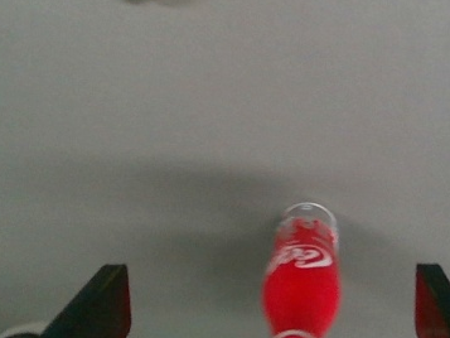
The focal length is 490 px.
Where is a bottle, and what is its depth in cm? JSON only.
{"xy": [300, 318], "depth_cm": 27.3}
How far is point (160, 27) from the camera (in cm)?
40.3
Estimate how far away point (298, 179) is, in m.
0.423
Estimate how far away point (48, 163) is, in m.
0.427
